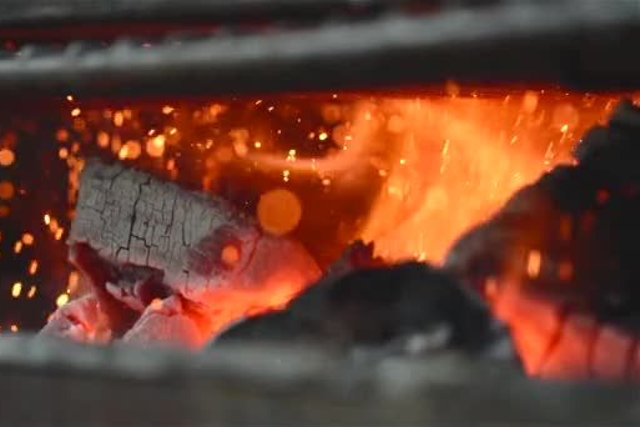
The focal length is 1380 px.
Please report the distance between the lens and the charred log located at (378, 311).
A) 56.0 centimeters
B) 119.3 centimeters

A

